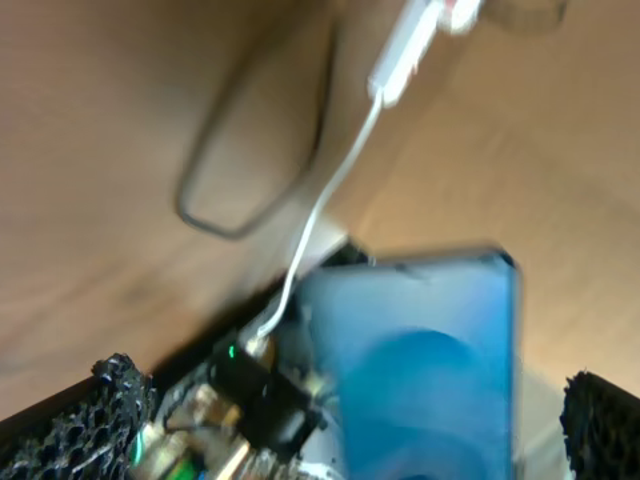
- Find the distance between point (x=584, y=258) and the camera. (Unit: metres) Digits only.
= 0.807
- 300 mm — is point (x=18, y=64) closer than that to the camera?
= yep
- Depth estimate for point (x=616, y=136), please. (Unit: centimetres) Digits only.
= 73.1
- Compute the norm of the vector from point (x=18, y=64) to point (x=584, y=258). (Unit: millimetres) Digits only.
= 906
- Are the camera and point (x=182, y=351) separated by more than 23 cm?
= yep
